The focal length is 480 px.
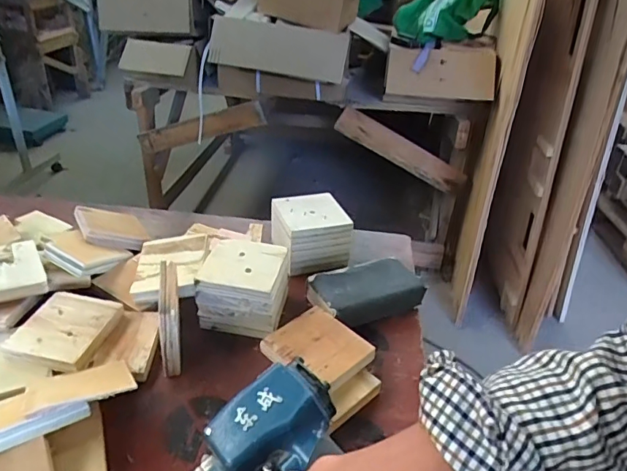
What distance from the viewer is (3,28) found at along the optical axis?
7.701 feet

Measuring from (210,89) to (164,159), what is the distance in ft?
1.07

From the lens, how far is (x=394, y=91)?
51.71 inches

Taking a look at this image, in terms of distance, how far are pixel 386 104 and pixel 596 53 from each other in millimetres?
536

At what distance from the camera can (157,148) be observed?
5.103 feet

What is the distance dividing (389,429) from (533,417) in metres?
0.20

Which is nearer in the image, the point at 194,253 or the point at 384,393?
the point at 384,393

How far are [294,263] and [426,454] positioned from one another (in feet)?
1.24

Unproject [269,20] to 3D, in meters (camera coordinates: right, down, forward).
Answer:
(-0.115, -0.557, 1.238)

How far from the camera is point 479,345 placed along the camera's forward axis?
1.52m

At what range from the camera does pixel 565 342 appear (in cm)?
164.6

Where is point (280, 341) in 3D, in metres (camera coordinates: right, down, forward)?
(-0.035, 0.112, 0.505)

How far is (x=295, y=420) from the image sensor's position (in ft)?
1.28

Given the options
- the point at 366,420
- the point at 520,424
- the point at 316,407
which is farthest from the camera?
the point at 366,420

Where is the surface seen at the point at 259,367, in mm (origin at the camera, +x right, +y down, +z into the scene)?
(-58, 141, 508)

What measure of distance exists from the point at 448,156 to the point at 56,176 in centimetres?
163.1

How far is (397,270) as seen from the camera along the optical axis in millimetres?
623

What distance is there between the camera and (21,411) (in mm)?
379

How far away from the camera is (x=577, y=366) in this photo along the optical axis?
0.984ft

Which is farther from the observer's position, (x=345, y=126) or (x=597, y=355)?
(x=345, y=126)

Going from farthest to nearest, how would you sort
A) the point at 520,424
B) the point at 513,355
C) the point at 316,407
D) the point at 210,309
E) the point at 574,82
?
the point at 513,355 → the point at 574,82 → the point at 210,309 → the point at 316,407 → the point at 520,424

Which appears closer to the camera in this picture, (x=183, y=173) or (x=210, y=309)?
(x=210, y=309)

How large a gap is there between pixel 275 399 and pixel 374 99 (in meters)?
1.12
